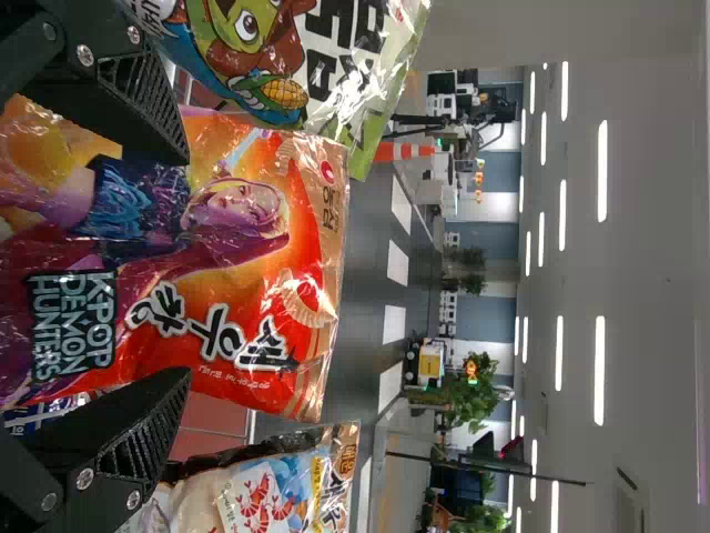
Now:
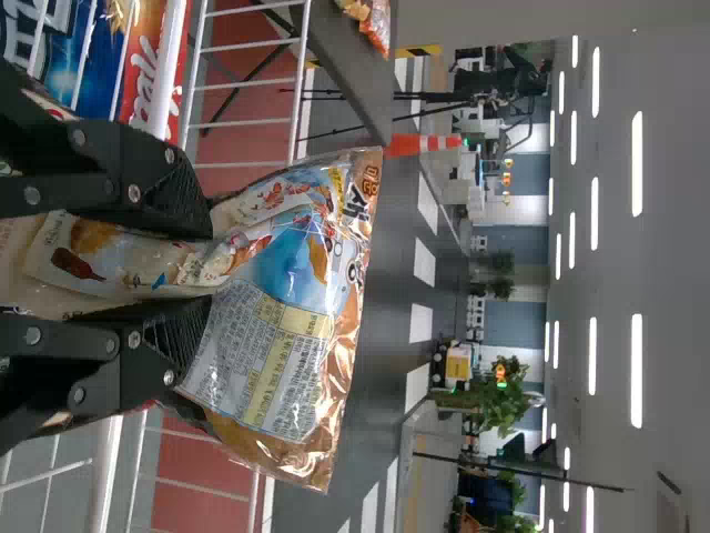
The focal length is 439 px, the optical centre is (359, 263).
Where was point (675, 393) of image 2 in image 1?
[634, 393]
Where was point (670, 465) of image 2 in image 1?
[628, 461]
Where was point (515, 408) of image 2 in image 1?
[485, 403]
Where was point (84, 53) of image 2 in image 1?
hidden
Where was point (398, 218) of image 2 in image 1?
[373, 220]
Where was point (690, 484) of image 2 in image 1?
[645, 479]
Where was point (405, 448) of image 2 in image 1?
[378, 448]
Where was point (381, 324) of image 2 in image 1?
[355, 325]
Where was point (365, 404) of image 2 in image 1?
[339, 408]
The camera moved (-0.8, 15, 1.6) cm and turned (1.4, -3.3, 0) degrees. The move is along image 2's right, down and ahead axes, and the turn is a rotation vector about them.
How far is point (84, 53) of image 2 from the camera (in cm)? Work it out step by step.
Same point in image 1: hidden, so can't triangulate
Depth by eye: about 25.9 cm
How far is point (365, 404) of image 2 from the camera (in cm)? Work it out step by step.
Same point in image 1: (339, 408)
Lens distortion: small
With the camera's turn undone = (339, 408) rotated by (-1.4, 3.3, 0) degrees = (364, 420)
Parallax in y = 420 - 404 = 16 px
Pixels from centre = 420 - 263 = 157 px
Depth = (focal length * move down - pixels from centre * move ahead) / parallax = (439 * 15 - 157 * 1.6) / 16 = (6585 - 251.2) / 16 = 6333.8 / 16 = 395.9 cm
